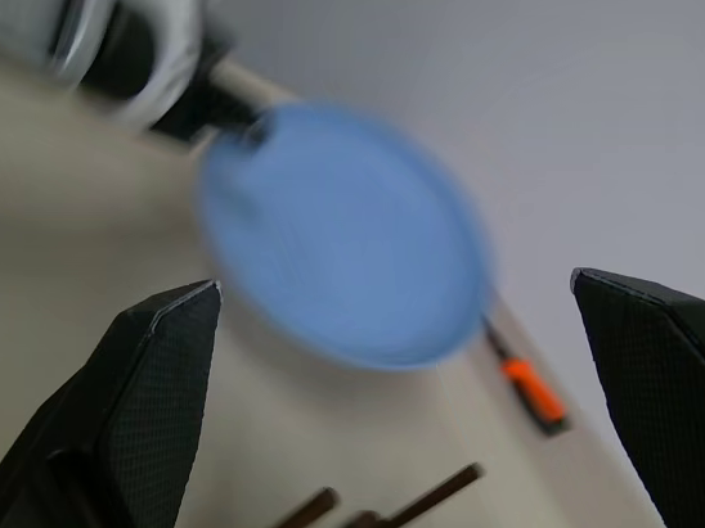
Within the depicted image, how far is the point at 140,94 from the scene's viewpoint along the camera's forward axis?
20.1 cm

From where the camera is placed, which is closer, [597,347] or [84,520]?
[84,520]

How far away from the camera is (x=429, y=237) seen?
37.5 centimetres

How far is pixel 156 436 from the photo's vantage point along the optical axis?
0.229ft

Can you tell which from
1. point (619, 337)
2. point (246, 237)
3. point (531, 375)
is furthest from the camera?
point (531, 375)

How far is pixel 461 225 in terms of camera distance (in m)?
0.385

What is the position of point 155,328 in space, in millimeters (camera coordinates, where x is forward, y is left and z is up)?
(72, 28, -9)

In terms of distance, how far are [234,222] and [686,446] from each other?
25.9 centimetres

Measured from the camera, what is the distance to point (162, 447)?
0.235 feet

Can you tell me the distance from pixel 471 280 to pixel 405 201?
7.8cm

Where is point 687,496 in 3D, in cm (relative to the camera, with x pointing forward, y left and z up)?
(7.0, -4.6, -3.2)

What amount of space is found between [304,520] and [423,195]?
0.262 metres

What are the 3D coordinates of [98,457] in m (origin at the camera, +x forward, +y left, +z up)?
(0.057, 0.029, -0.022)

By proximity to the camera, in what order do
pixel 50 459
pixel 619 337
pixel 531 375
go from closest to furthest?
pixel 50 459 < pixel 619 337 < pixel 531 375

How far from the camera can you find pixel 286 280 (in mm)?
299

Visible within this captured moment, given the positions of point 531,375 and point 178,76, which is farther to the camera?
point 531,375

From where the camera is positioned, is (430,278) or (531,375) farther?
(531,375)

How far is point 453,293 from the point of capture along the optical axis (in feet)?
1.142

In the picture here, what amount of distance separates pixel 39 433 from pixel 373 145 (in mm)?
353

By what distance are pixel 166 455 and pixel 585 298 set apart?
0.259 ft

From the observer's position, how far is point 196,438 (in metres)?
0.085

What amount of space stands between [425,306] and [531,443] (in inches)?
9.67

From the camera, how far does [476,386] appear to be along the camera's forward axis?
49.3 cm
